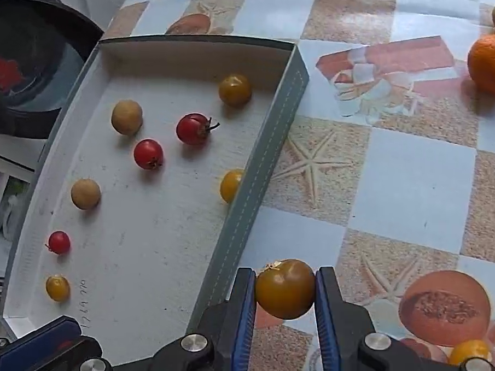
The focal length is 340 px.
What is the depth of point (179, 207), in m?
0.220
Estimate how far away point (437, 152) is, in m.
0.181
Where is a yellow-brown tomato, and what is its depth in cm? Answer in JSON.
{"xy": [285, 288], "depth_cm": 11.1}
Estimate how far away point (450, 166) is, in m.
0.177
